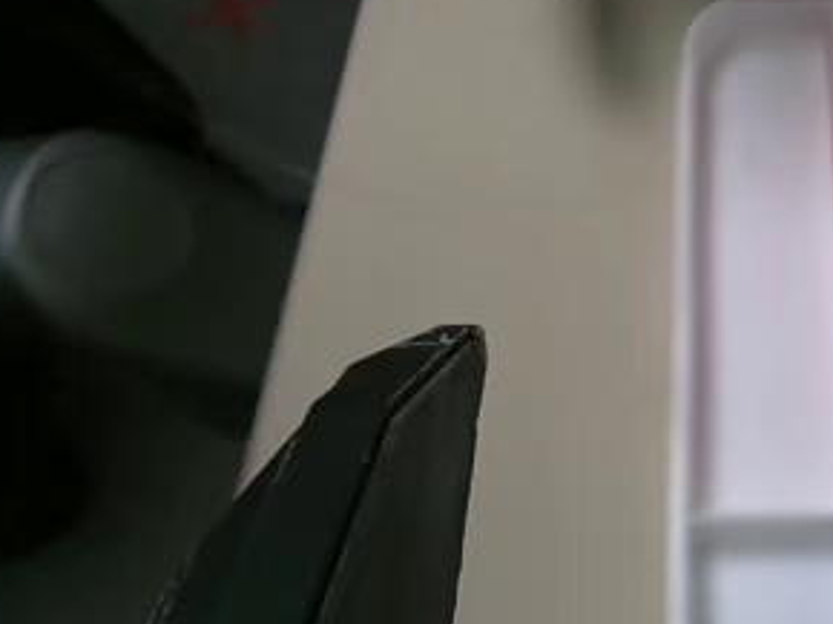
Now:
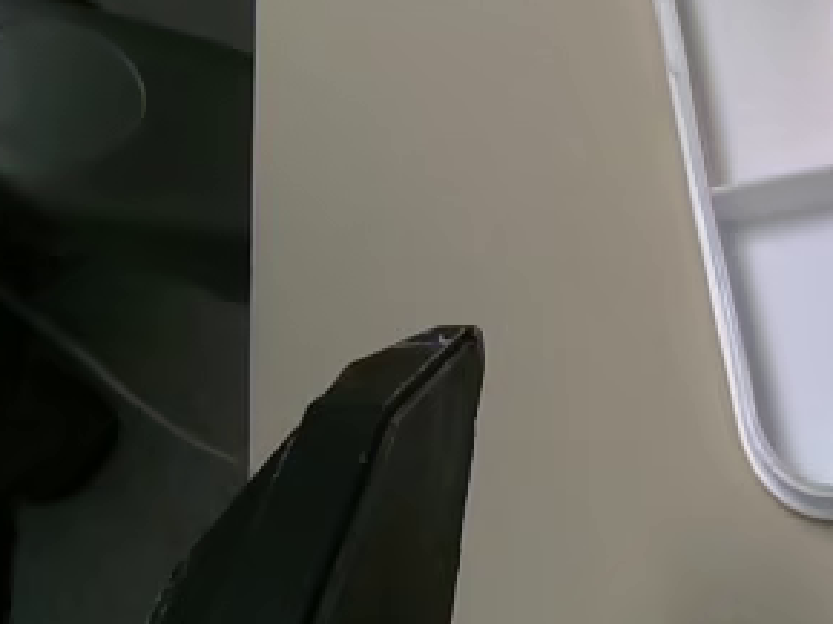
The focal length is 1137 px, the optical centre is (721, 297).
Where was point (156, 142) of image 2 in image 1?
[188, 286]
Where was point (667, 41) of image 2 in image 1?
[678, 354]
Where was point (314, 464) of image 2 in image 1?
on the gripper
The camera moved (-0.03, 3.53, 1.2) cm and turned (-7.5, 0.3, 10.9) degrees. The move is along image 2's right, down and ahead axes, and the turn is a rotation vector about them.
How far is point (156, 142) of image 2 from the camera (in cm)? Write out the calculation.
In image 1: (188, 286)
Lens distortion: small
Without the rotation = (188, 286) rotated by (7.5, -0.3, -10.9) degrees = (172, 240)
Parallax in y = 240 - 142 = 98 px
Pixels from centre = 240 - 297 = -57 px
Depth = (focal length × move down - pixels from centre × move ahead) / parallax = (1137 × 3.53 - (-57) × 1.2) / 98 = (4013.61 - (-68.4)) / 98 = 4082.01 / 98 = 41.7 cm
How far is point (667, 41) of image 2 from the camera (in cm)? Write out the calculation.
In image 1: (678, 354)
Lens distortion: small
Without the rotation = (678, 354) rotated by (7.5, -0.3, -10.9) degrees = (669, 214)
Parallax in y = 214 - 41 = 173 px
Pixels from centre = 214 - 297 = -83 px
Depth = (focal length × move down - pixels from centre × move ahead) / parallax = (1137 × 3.53 - (-83) × 1.2) / 173 = (4013.61 - (-99.6)) / 173 = 4113.21 / 173 = 23.8 cm
